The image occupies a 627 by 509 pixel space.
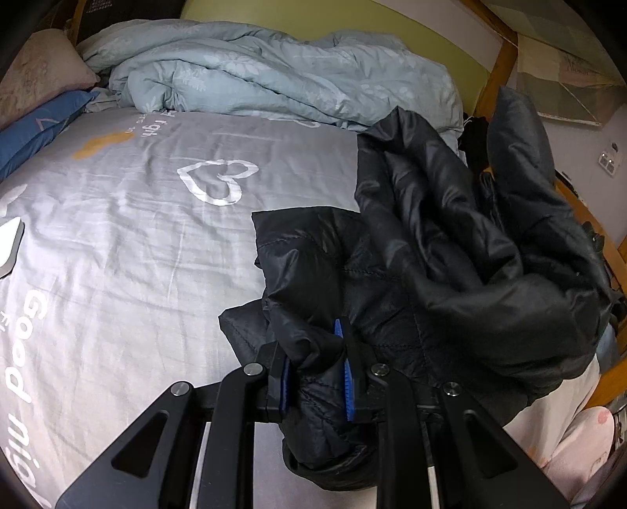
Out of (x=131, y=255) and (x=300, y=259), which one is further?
(x=131, y=255)

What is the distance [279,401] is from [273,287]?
0.057m

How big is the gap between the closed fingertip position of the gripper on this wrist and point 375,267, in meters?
0.052

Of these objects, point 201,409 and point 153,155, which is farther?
point 153,155

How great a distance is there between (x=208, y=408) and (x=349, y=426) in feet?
0.182

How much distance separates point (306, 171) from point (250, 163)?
0.090 meters

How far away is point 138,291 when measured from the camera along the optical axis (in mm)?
154

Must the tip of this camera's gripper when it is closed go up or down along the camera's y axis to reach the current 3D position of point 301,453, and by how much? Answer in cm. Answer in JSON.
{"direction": "down", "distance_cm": 4.7}

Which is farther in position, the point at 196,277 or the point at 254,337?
the point at 196,277

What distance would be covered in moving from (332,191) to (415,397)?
312 mm

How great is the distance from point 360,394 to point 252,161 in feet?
1.208

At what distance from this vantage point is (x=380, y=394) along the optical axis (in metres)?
0.068

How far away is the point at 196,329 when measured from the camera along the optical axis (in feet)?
0.505

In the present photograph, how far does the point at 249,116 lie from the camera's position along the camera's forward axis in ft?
1.602

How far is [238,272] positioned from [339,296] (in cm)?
10.9

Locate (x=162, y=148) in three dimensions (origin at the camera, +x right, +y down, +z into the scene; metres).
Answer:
(-0.251, -0.191, 0.315)

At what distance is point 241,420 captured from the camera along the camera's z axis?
0.053 metres

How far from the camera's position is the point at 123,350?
121 millimetres

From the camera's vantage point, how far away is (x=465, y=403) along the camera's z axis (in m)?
0.055

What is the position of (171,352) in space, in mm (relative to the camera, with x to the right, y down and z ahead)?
(-96, 62, 135)

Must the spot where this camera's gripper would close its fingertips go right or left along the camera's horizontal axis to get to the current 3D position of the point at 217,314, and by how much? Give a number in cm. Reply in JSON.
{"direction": "left", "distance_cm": 7.0}

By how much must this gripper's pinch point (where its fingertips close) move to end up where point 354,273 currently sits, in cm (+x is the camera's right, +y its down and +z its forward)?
(2.5, -2.8, 0.8)

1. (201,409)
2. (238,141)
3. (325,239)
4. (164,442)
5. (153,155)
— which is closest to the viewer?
(164,442)

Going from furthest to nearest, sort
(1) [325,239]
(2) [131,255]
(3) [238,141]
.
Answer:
(3) [238,141]
(2) [131,255]
(1) [325,239]

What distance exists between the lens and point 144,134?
332 millimetres

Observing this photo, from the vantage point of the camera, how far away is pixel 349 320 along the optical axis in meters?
0.119

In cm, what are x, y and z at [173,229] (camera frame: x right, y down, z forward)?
(-13.8, -3.2, 21.0)
